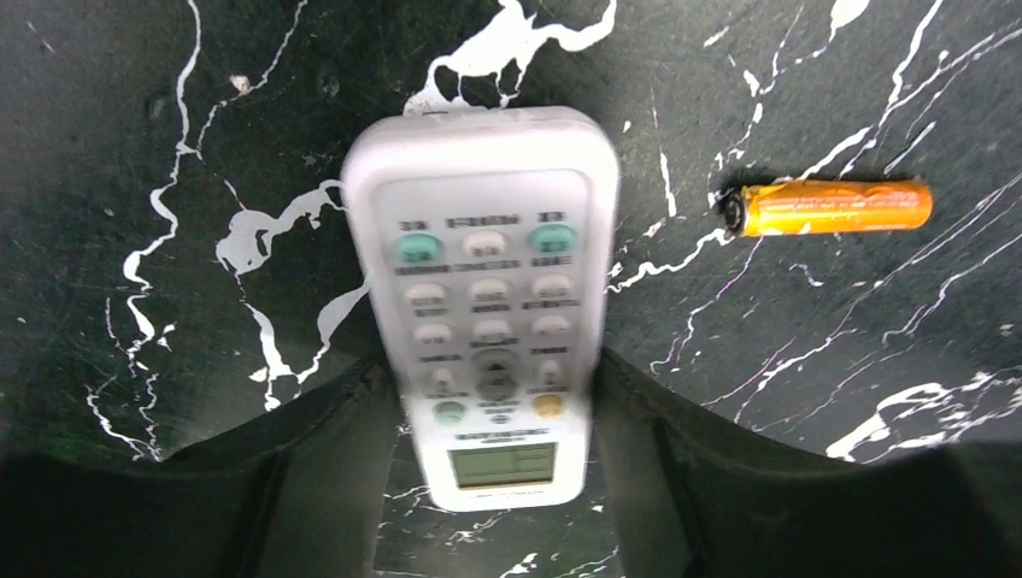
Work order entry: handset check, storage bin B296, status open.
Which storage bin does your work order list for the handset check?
B296

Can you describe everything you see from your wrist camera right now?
I see a white remote control with several rows of buttons and a small display, lying between or near two dark gripper fingers. To its right is an orange cylindrical battery. Both are seen against a black, marble-like surface with white veins.

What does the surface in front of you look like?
Black marble-like surface with white veins

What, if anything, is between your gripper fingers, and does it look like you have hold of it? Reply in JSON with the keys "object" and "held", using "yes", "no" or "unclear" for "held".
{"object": "white remote control", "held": "unclear"}

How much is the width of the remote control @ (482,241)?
about 0.049 meters

